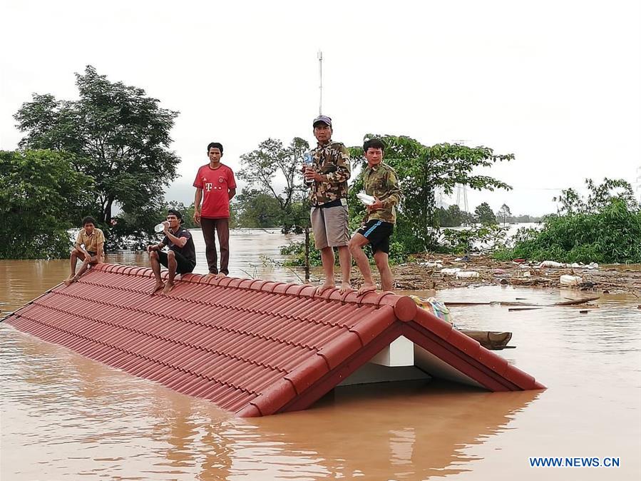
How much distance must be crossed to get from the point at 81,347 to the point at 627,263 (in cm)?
1849

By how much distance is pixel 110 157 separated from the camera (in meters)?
42.3

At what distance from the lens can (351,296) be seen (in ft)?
25.0

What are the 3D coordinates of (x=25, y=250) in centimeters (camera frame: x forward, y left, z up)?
(3344, 1180, -38)

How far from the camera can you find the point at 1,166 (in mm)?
34219

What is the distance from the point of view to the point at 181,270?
1085 cm

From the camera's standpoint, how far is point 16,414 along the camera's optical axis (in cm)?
685

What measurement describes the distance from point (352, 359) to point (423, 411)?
28.8 inches

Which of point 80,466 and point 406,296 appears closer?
point 80,466

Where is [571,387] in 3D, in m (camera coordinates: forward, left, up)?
(7.82, -2.35, -1.38)

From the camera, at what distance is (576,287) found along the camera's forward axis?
58.5 feet

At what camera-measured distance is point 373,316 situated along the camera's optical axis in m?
6.97

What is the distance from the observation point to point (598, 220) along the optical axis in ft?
85.1

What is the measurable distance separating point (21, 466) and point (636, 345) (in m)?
7.51

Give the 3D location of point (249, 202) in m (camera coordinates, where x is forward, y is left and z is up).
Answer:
(53.44, 4.55, 2.44)

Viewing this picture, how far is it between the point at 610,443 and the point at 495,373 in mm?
1754

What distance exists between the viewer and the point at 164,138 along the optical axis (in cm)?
4344

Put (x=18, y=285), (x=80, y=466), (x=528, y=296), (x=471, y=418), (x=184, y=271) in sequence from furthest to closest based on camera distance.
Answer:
1. (x=18, y=285)
2. (x=528, y=296)
3. (x=184, y=271)
4. (x=471, y=418)
5. (x=80, y=466)

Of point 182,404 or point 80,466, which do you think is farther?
point 182,404

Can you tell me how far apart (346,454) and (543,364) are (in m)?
4.10

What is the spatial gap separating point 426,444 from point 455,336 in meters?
1.51

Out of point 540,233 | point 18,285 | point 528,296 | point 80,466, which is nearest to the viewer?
point 80,466
